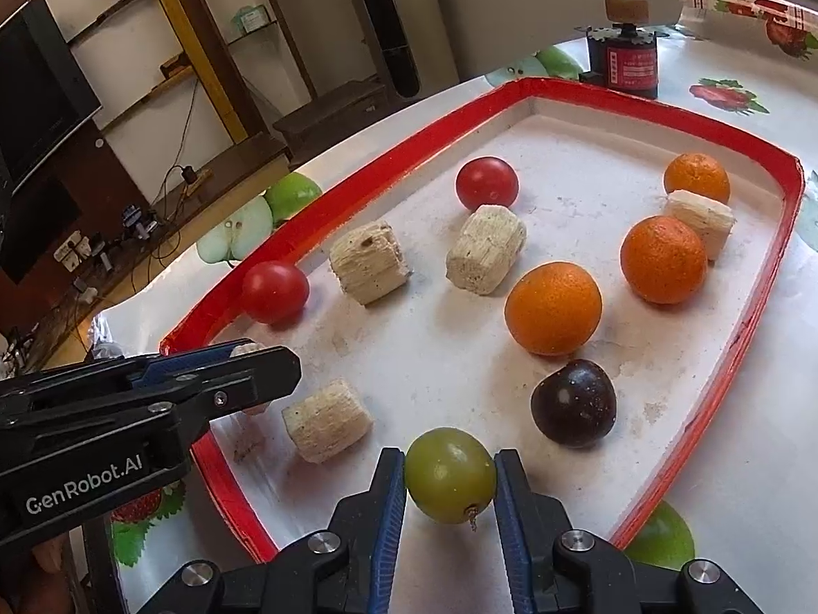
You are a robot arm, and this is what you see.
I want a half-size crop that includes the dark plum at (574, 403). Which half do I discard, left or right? Left.
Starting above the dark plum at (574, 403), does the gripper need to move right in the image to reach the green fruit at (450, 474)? No.
